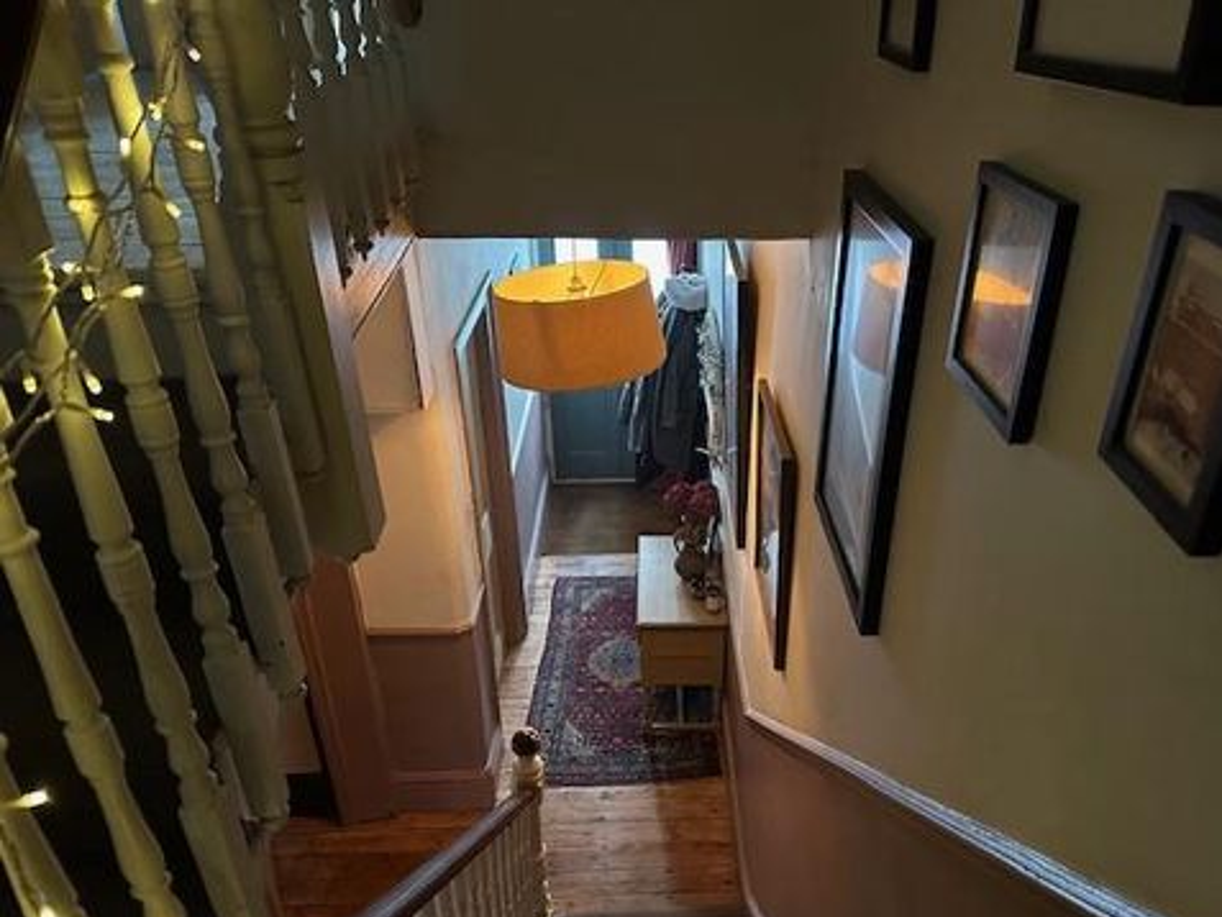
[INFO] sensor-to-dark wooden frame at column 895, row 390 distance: 2.81 metres
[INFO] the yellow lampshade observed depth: 4.21 metres
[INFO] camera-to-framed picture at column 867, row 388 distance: 3.01 metres
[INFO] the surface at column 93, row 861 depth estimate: 2.25 metres
